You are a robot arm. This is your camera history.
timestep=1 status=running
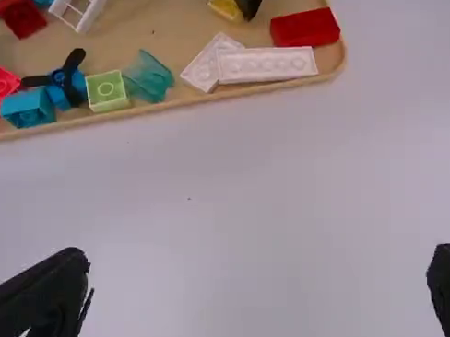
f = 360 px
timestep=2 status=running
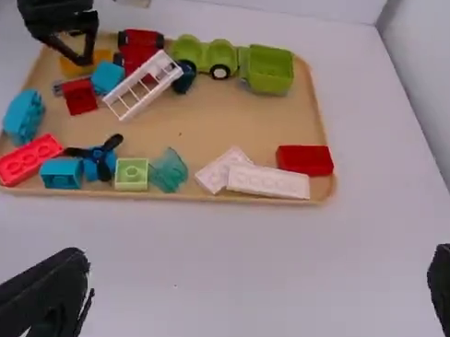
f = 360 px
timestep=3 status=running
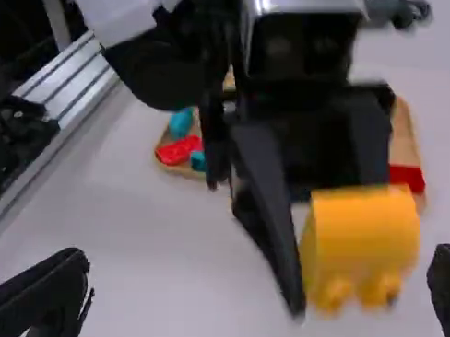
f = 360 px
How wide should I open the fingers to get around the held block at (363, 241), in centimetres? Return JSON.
{"result_cm": 4.1}

